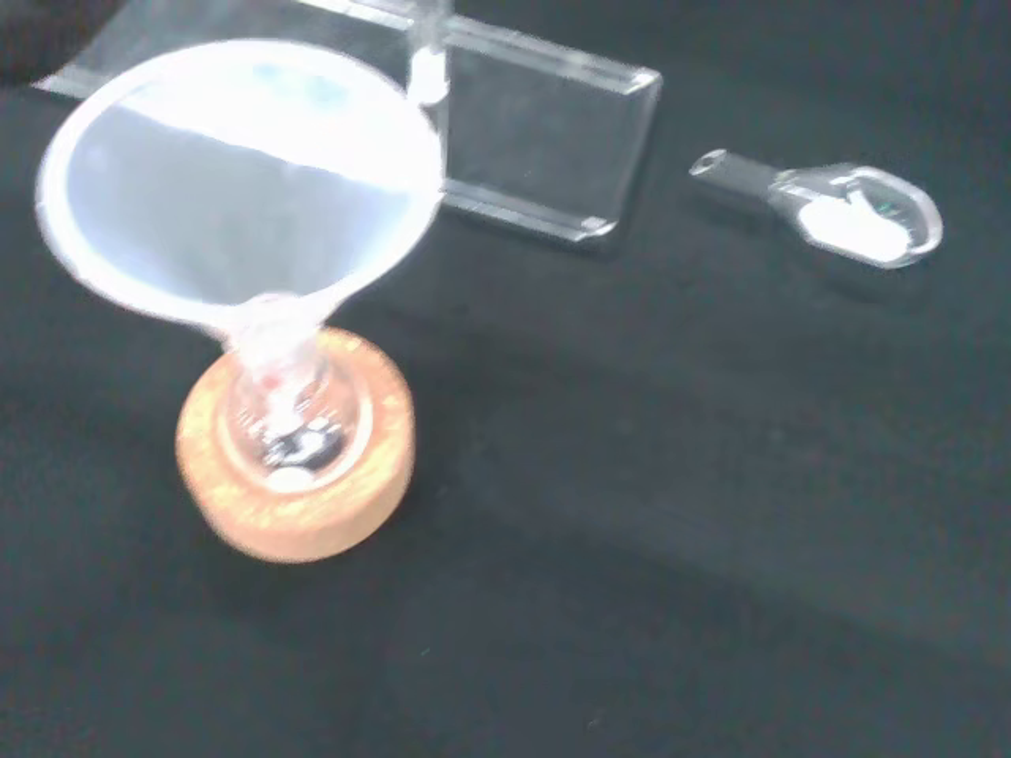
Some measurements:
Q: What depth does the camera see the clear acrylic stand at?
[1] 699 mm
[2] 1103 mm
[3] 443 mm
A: 3
